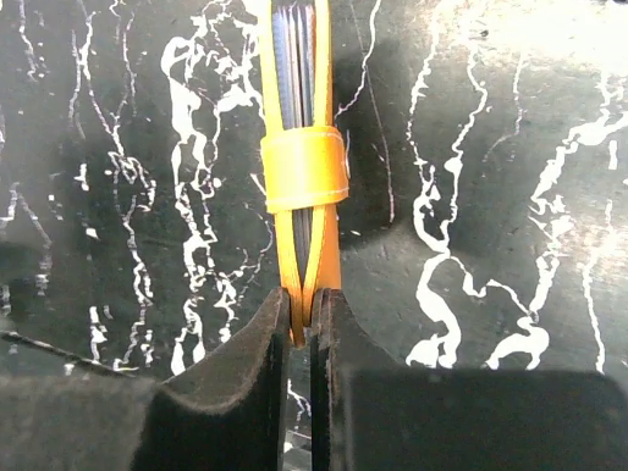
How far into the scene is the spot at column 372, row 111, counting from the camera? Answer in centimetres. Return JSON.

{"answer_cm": 22.0}

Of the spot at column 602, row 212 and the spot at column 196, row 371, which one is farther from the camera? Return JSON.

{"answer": "spot at column 602, row 212"}

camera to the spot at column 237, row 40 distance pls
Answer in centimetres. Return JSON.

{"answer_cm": 23.3}

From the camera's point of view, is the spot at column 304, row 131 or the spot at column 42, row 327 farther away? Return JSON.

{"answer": "spot at column 42, row 327"}

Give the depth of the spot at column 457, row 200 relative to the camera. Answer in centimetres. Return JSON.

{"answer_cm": 21.7}

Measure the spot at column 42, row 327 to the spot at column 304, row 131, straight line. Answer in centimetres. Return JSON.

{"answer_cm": 29.9}

